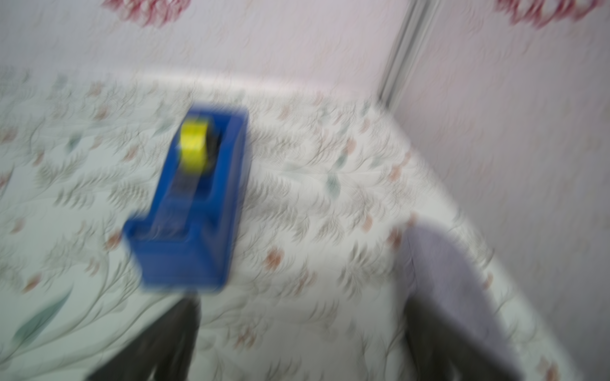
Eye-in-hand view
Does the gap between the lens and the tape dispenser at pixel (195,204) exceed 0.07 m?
yes

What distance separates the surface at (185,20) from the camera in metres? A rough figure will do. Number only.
0.36

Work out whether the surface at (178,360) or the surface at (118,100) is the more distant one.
surface at (118,100)

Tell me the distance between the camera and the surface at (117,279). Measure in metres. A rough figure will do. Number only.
0.17

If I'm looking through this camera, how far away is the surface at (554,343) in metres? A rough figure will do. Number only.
0.18

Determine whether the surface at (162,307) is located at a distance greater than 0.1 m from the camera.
yes

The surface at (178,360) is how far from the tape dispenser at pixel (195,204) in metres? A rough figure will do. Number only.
0.10

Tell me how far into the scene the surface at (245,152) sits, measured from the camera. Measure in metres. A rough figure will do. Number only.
0.23

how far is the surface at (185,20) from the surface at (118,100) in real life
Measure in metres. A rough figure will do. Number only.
0.17

